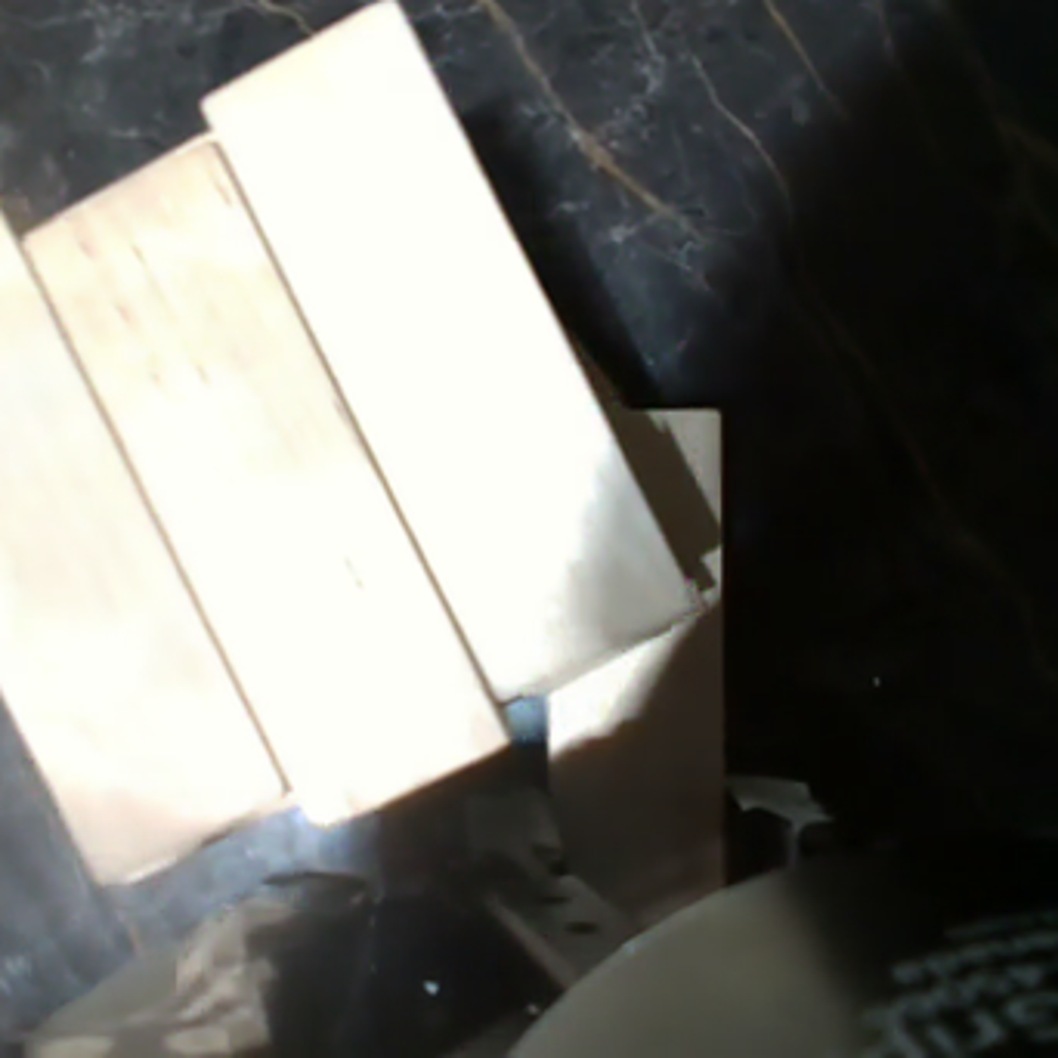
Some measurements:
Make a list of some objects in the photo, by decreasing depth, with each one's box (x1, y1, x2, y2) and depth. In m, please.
wooden block: [25, 142, 504, 820], 0.155 m
wooden block: [204, 3, 693, 699], 0.153 m

